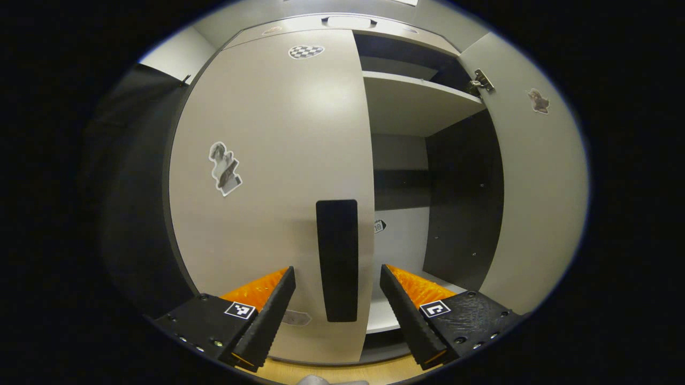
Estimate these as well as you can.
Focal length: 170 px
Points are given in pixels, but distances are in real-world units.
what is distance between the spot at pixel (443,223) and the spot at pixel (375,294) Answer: Around 27.4 cm.
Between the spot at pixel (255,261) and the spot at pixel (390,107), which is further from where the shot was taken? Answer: The spot at pixel (390,107).
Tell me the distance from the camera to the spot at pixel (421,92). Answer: Around 20.4 cm.
